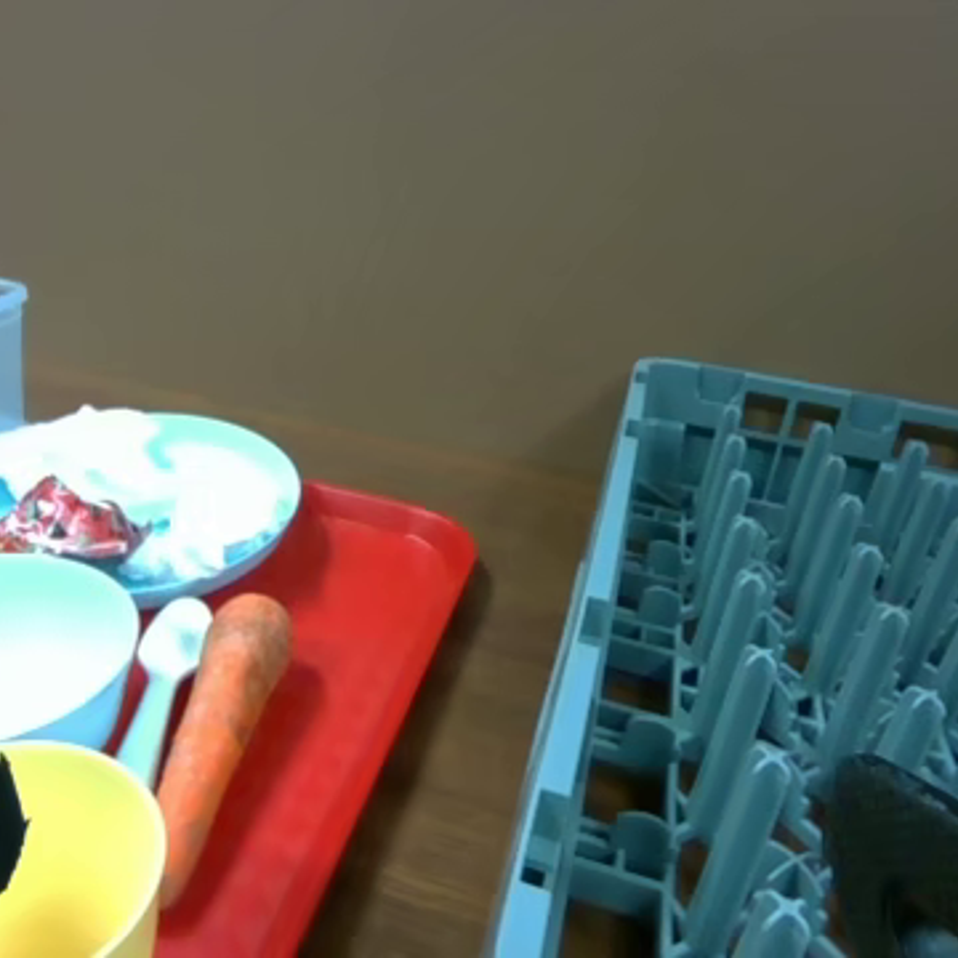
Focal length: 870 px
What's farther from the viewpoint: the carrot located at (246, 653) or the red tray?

red tray

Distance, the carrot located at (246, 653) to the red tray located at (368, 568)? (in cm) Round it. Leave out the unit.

14

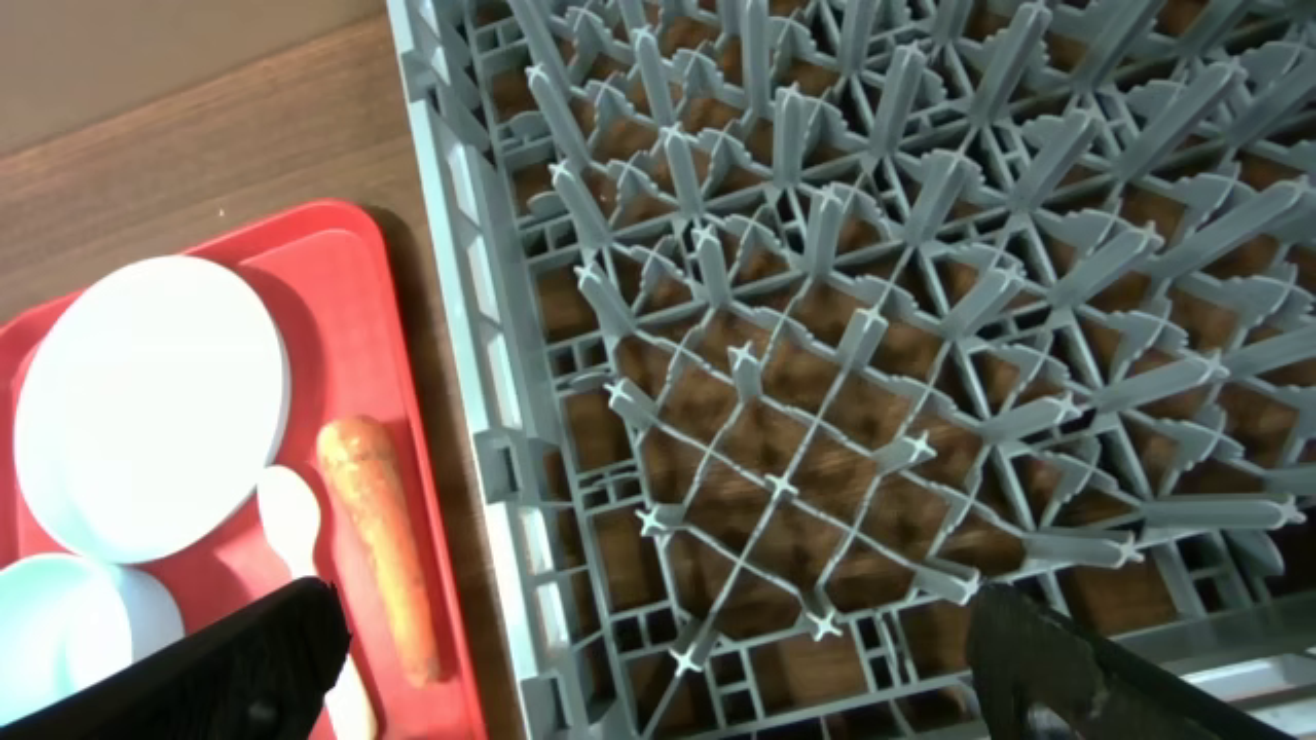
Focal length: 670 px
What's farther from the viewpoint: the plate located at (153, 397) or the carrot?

plate

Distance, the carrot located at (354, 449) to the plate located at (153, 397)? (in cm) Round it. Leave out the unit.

17

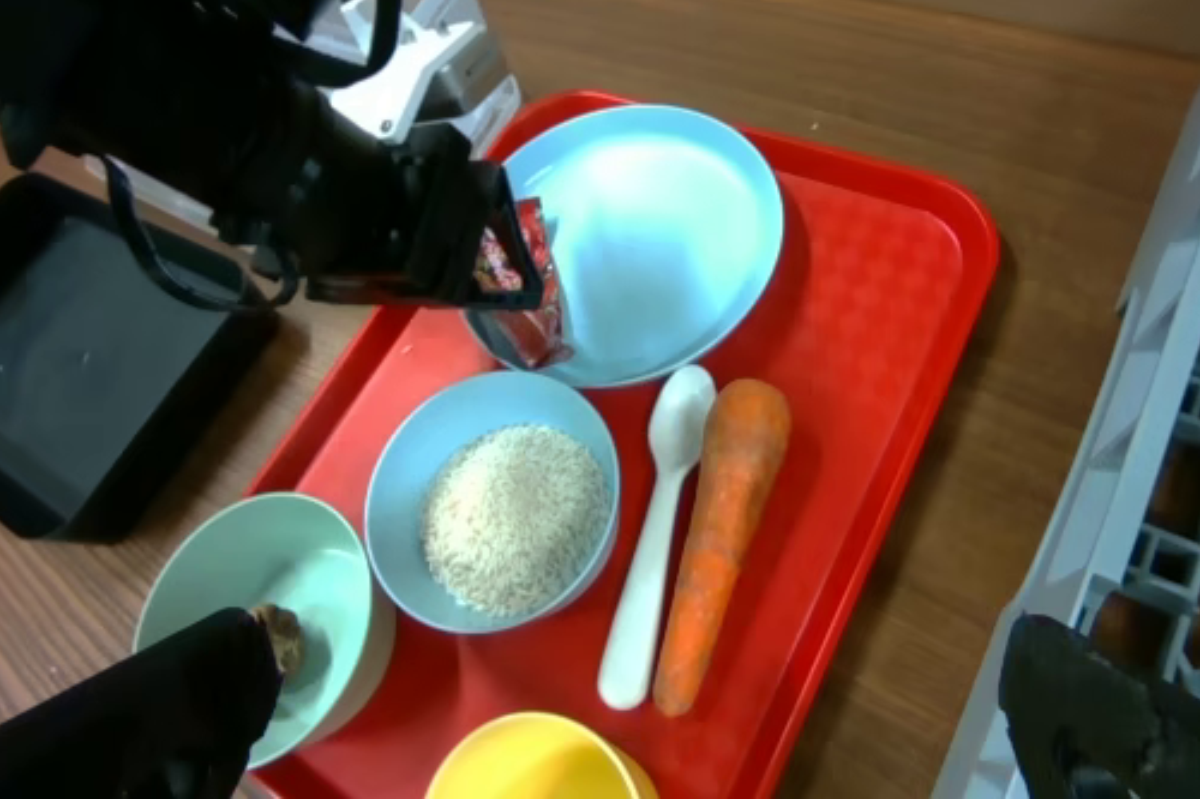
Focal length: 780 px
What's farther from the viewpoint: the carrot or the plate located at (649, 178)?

plate

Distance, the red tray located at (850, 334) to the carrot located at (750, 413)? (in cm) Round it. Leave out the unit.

8

